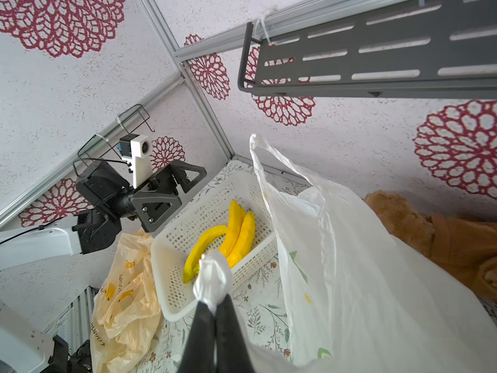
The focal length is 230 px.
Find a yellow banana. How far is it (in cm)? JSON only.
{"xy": [218, 230], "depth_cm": 68.0}
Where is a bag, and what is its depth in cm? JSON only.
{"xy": [127, 308], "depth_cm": 56.7}
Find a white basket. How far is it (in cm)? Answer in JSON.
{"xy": [205, 214], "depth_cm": 71.9}
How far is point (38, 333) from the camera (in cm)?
48.5
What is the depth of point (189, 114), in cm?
89.1
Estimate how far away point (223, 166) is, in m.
1.047
